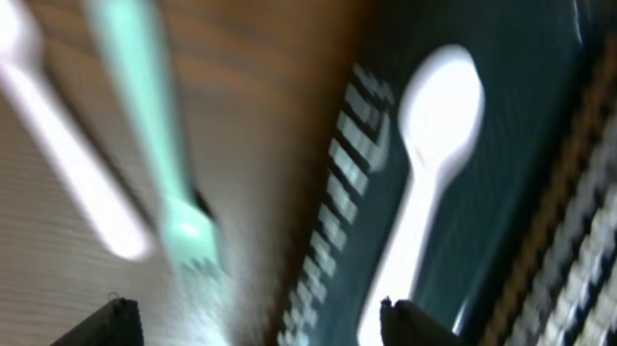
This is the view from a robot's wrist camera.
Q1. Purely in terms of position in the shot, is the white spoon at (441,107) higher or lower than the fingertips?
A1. Higher

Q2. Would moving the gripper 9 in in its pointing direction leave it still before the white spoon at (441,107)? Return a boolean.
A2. False

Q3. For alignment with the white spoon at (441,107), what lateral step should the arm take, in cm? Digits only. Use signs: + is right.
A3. 9.1

